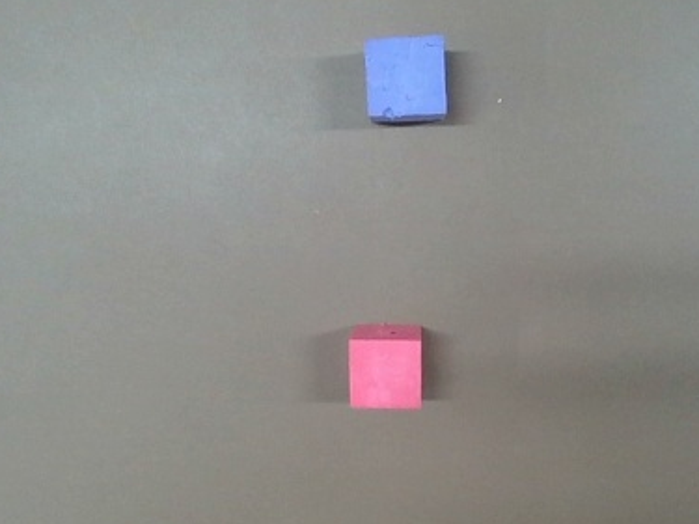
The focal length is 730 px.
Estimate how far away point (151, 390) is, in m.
0.67
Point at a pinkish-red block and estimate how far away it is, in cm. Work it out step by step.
Position in the image: (383, 349)
Opposite edges: (349, 367), (420, 367)
Size in the image = 420 - 349 = 71 px
True size ≈ 5.9 cm
Depth = focal length · true size / size in the image = 730 · 5.9 / 71 = 60.7 cm
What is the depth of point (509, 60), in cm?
61.1
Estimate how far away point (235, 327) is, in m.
0.66
